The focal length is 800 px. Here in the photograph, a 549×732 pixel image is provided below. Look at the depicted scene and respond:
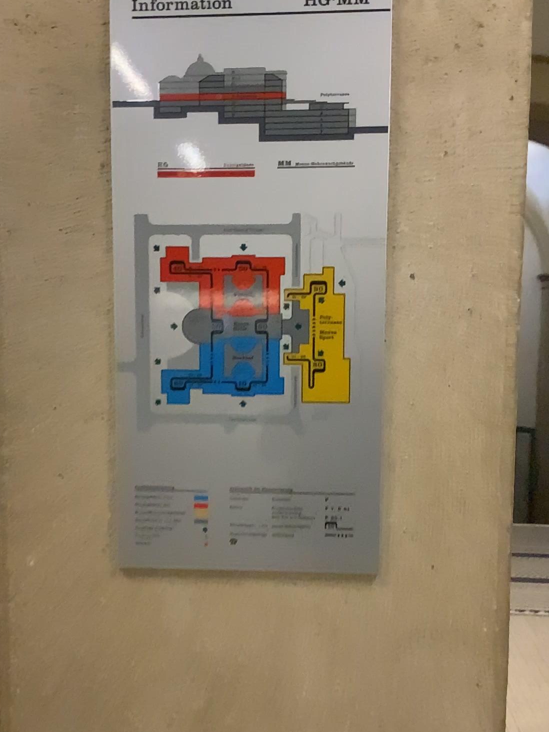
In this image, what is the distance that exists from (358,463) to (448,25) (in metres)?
0.67

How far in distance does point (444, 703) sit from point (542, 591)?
12.6 ft

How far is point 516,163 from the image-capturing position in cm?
123

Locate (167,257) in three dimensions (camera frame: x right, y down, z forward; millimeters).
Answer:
(-165, -167, 1237)

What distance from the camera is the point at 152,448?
4.13 feet

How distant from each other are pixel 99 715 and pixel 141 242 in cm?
77

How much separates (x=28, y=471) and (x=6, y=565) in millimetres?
159

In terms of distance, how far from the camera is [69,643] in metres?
1.29

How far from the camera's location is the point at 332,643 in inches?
49.4

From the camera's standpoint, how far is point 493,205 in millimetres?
1211

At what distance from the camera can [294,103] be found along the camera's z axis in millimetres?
1214

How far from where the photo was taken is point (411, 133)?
1.22 meters

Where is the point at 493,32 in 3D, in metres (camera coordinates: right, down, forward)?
(0.32, -0.49, 1.21)

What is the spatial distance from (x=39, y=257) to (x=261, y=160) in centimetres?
38

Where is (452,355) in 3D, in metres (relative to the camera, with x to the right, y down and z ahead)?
(0.27, -0.02, 1.23)

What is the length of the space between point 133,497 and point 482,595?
569 millimetres

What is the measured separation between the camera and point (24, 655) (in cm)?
129

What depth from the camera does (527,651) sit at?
3.87m
